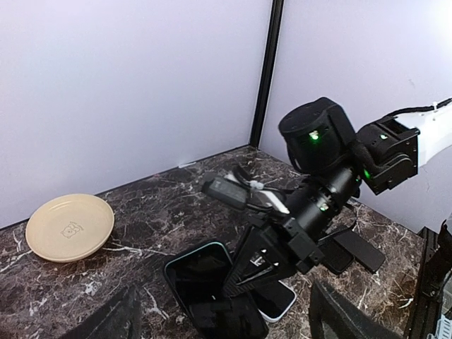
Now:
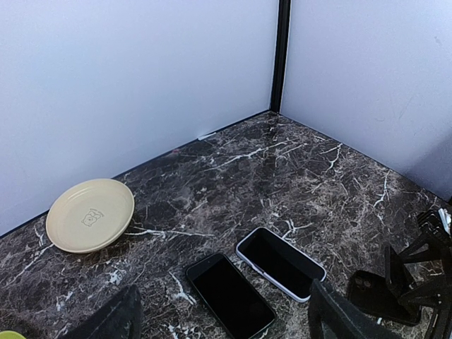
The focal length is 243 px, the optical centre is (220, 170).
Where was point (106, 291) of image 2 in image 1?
[81, 301]
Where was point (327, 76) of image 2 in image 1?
hidden
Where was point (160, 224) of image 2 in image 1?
[137, 243]
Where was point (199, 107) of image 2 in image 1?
[182, 136]
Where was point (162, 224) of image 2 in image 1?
[139, 242]
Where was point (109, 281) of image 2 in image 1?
[85, 291]
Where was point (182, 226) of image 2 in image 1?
[158, 246]
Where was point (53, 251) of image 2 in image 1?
[30, 258]
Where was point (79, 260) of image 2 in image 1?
[56, 269]
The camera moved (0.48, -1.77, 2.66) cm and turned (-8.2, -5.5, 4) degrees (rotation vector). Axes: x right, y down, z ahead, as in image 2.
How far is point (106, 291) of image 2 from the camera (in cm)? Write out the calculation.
In image 1: (81, 301)
Lens distortion: too large to triangulate
Depth by eye ≈ 33.2 cm
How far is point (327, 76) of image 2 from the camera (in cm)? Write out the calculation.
In image 1: hidden, so can't triangulate
Depth by eye ≈ 71.3 cm
